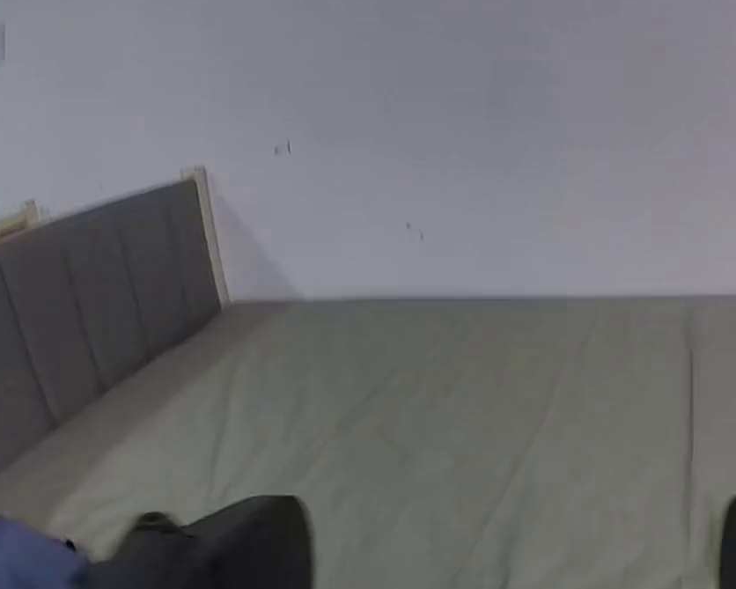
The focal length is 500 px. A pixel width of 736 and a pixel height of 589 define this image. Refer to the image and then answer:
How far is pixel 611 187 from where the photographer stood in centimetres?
99.3

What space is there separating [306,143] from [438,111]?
13.47 inches

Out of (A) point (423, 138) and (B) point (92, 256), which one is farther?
(A) point (423, 138)

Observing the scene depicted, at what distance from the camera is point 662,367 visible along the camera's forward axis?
726mm

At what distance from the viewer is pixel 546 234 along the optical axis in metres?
1.081

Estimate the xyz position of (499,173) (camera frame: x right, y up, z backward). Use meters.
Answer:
(0.288, 0.275, -1.073)

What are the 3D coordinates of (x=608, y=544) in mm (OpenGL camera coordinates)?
(234, -266, -434)

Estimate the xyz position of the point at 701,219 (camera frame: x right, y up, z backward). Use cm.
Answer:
(74.0, 17.3, -93.9)

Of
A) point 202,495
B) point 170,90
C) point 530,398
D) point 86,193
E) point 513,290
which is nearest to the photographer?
point 202,495

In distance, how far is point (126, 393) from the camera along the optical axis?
0.958 meters

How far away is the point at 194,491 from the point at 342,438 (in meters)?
0.226

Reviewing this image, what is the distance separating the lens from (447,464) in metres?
0.619

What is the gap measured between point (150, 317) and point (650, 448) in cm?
105.9

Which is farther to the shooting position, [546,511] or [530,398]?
[530,398]

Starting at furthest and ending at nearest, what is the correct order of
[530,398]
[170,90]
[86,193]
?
[86,193]
[170,90]
[530,398]

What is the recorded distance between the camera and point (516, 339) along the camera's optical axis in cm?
93.0

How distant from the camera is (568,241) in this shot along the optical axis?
106.7cm

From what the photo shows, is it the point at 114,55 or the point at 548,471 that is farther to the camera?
the point at 114,55

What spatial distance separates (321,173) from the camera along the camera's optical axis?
1.227 metres

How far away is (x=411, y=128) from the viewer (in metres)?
1.111

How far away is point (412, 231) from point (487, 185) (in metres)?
0.214

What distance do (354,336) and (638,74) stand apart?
0.834m

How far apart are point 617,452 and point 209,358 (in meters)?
0.829
